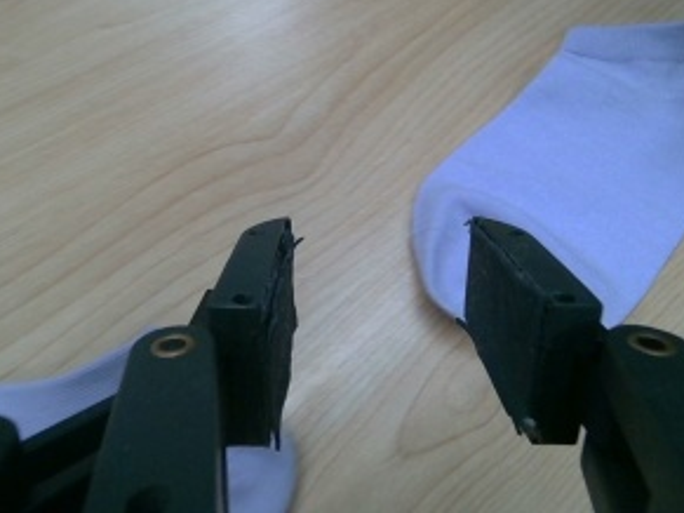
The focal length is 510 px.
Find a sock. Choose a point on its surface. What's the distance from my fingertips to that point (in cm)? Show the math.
Where the fingertips would meet: pixel (372, 264), depth ≈ 11.4 cm
Sock: pixel (598, 165), depth ≈ 19.6 cm
Forward = object depth − fingertip depth = 19.6 − 11.4 = 8.2 cm
Right of the fingertips ≈ 9.4 cm
Down from the fingertips ≈ -3.3 cm
Distance = √(forward² + right² + down²) = √(8.2² + 9.4² + (-3.3)²) = 12.9 cm
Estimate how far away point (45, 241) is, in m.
0.185
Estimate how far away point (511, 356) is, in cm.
8.3
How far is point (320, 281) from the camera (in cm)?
17.6
